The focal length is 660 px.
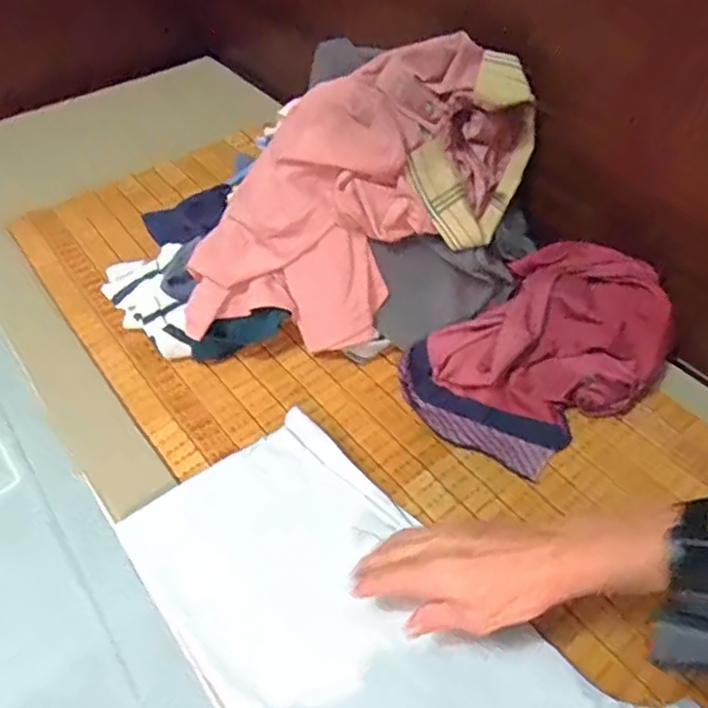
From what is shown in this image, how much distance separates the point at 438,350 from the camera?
2.336 feet

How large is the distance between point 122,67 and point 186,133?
7.83 inches

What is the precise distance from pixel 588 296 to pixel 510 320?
0.10m

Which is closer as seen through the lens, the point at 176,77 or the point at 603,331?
the point at 603,331

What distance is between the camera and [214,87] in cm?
123.0

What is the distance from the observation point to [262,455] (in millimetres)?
652

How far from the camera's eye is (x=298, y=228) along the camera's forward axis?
720mm

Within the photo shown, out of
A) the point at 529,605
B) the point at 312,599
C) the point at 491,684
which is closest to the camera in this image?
the point at 529,605

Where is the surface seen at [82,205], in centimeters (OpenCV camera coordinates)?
(-40.1, -22.0, 96.9)

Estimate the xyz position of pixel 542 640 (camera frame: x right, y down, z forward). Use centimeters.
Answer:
(15.1, 22.8, 52.3)

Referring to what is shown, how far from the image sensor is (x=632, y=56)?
0.67m

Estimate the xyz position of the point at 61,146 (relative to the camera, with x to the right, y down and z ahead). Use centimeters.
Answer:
(-51.9, -36.8, 116.5)

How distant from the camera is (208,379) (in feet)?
2.42

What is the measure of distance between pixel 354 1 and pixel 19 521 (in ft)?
3.56

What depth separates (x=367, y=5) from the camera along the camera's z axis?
958 mm

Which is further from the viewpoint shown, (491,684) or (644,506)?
(644,506)

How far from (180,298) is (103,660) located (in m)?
0.57

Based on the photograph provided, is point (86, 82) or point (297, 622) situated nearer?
point (297, 622)

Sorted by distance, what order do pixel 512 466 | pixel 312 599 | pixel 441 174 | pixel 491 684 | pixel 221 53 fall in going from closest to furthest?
pixel 491 684
pixel 312 599
pixel 512 466
pixel 441 174
pixel 221 53

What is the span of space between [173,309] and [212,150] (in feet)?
1.39

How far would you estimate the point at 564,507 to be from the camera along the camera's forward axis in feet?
2.04

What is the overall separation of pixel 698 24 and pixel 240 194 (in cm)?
48.4

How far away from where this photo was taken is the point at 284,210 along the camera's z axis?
2.385 ft
